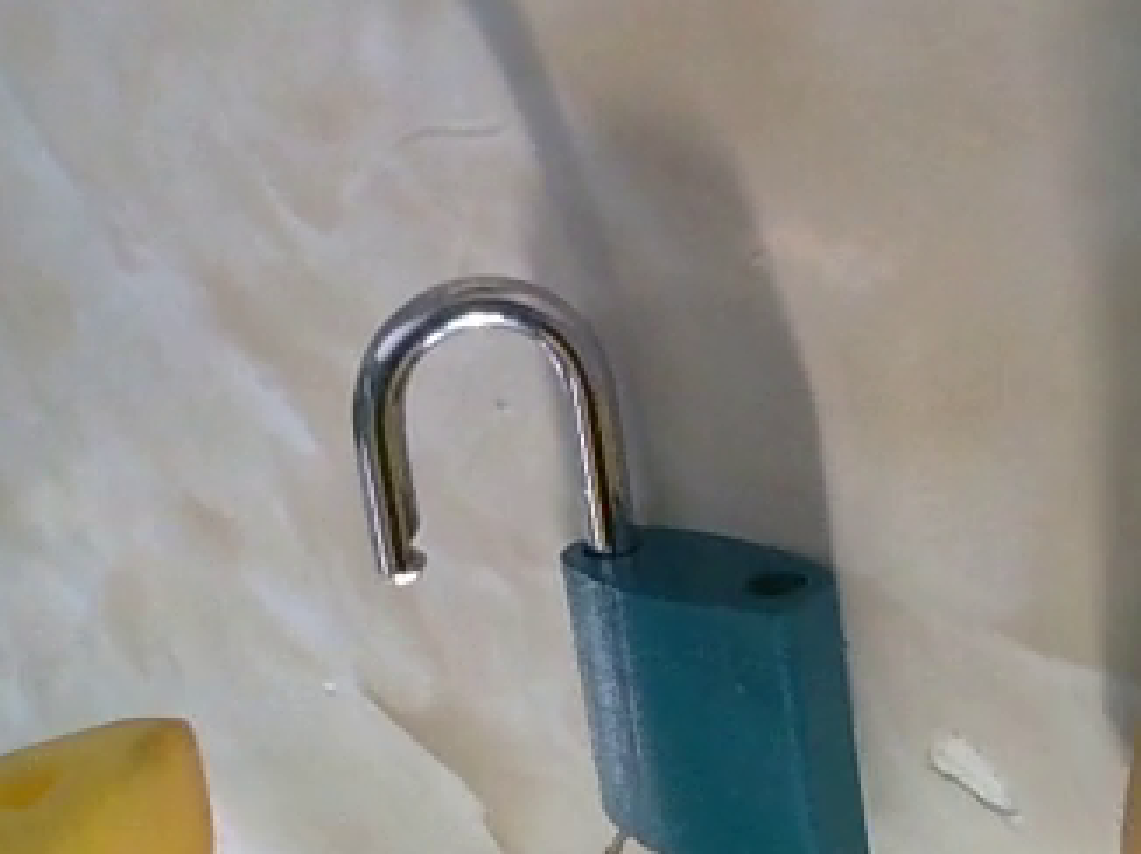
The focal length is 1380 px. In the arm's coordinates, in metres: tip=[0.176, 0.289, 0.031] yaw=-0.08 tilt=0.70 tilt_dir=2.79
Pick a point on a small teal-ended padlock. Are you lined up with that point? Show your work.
Small teal-ended padlock: pixel (708, 635)
Where the gripper would land if lowered straight down: (777, 700)
Gap right in the picture ≈ -0.006 m
Gap up in the picture ≈ 0.004 m
Picture right, in the arm's axes = (cos(yaw), sin(yaw)) = (cos(-0.08), sin(-0.08)) = (0.997, -0.080)
Picture up, in the arm's axes = (-sin(yaw), cos(yaw)) = (0.080, 0.997)
Move = gap right × picture right + gap up × picture up = -0.006 × (0.997, -0.080) + 0.004 × (0.080, 0.997) = (-0.006, 0.004) m
New position = tip + move = (0.176, 0.289) + (-0.006, 0.004) = (0.170, 0.293) m
Length of the move = √((-0.006)² + 0.004²) = 0.007 m
Lined up (within 0.02 m)? 0.007 < 0.02, so yes
